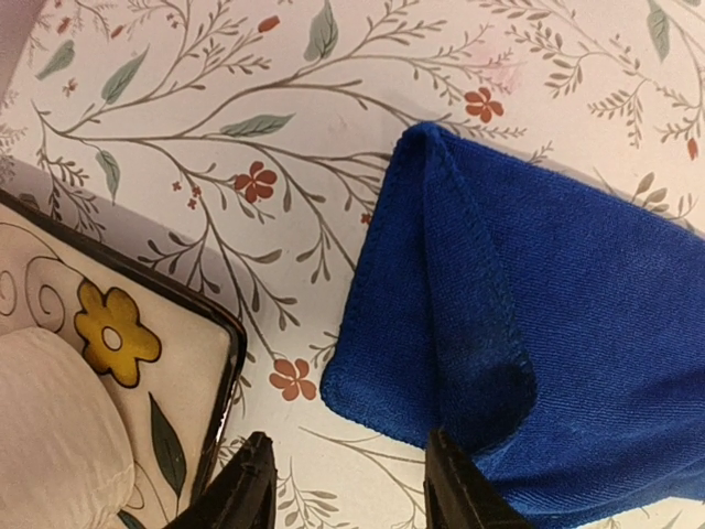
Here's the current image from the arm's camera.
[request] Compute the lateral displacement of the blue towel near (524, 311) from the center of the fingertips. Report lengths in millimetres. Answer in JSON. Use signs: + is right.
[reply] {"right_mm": 63}
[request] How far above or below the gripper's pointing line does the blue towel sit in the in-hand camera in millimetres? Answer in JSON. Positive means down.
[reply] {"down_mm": -17}
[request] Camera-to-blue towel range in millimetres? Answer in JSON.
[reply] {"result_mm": 124}
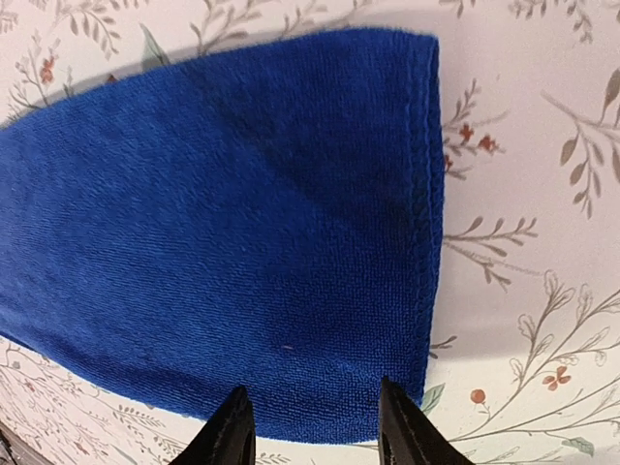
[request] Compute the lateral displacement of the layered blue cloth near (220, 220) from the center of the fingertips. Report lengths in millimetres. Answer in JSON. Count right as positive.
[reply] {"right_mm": -29}
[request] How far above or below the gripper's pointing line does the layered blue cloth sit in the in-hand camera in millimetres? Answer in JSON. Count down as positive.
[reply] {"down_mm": -48}
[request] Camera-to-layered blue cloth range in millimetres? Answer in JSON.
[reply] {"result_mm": 97}
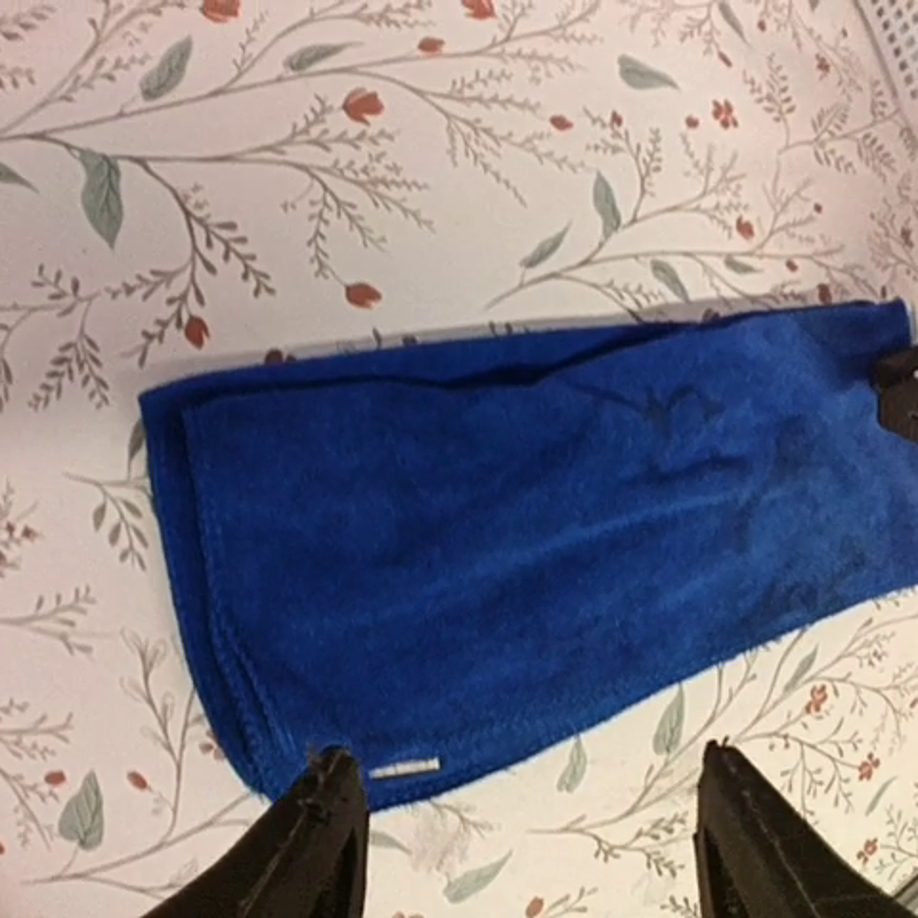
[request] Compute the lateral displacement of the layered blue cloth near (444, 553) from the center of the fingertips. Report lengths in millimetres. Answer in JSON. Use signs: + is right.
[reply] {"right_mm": -28}
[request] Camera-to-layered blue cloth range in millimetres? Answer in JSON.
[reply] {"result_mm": 206}
